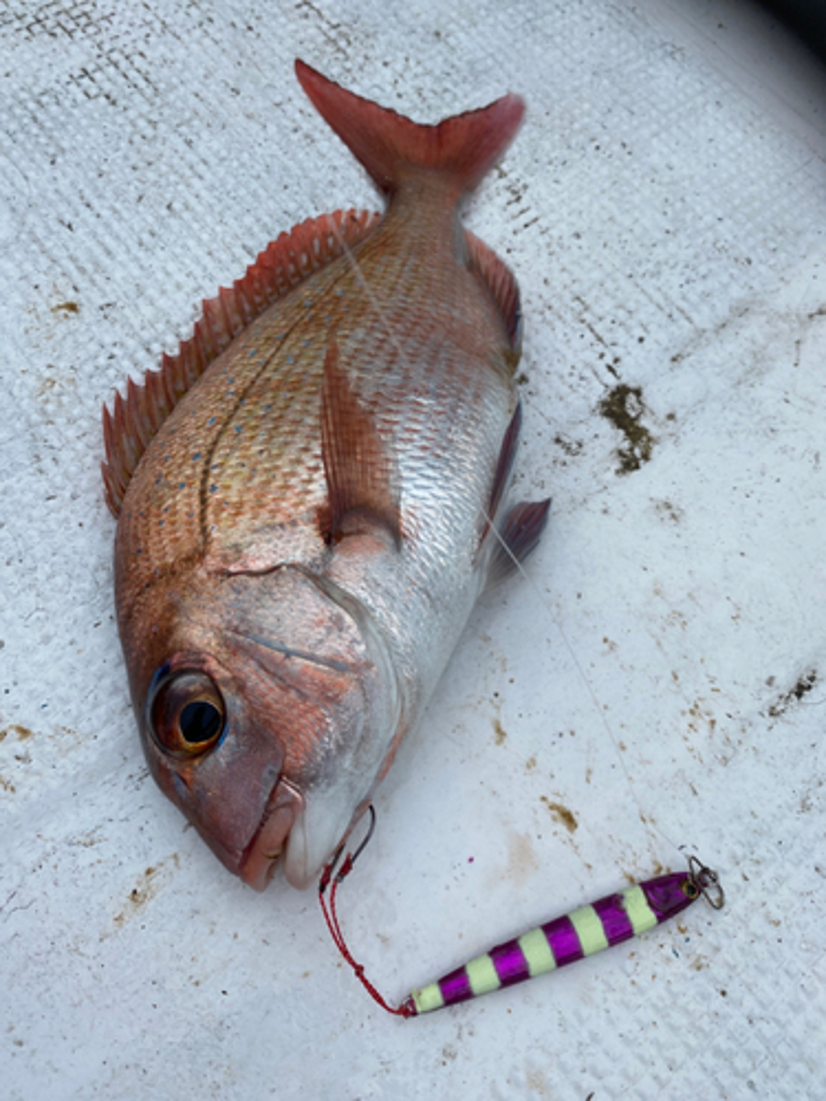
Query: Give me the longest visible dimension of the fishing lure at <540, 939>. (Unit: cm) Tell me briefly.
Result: Measured end to end, the fishing lure at <540, 939> is approximately 11.9 cm.
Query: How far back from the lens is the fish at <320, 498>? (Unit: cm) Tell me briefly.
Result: The fish at <320, 498> is at a depth of 31.1 cm.
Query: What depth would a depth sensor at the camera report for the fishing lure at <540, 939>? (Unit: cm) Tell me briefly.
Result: Along the camera's viewing axis, the fishing lure at <540, 939> is 32.5 cm out.
